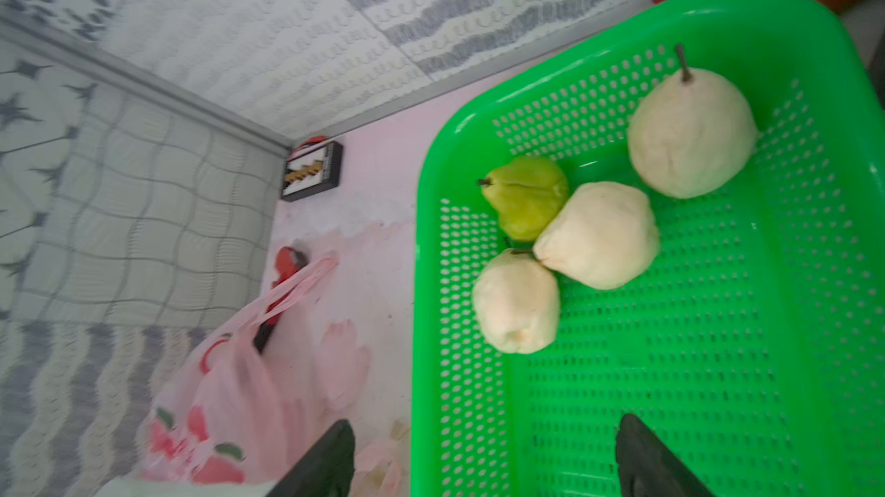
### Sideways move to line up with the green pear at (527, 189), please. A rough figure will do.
35 millimetres right or so.

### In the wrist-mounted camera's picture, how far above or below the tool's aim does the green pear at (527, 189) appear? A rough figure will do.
Looks like 2 millimetres up.

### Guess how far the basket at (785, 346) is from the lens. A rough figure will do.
Somewhere near 210 millimetres.

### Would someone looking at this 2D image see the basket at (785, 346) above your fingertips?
Yes.

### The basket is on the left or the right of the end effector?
The answer is right.

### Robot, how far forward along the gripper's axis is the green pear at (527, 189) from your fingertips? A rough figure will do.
Estimated 194 millimetres.

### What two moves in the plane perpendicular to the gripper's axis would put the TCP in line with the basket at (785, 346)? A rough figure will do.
Go 187 millimetres right and 60 millimetres down.

